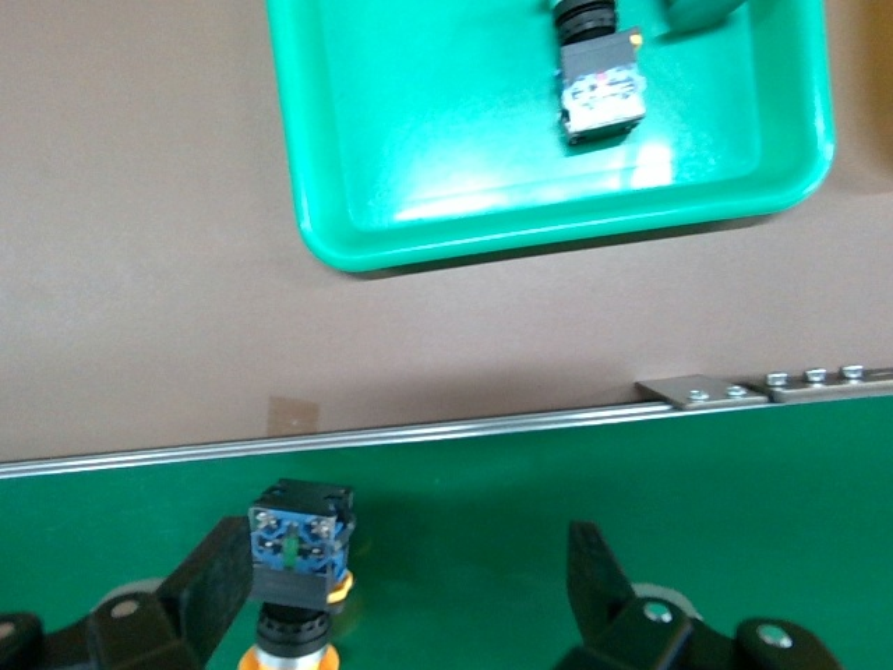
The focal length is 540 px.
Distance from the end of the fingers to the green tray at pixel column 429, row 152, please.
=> Approx. 19.7 cm.
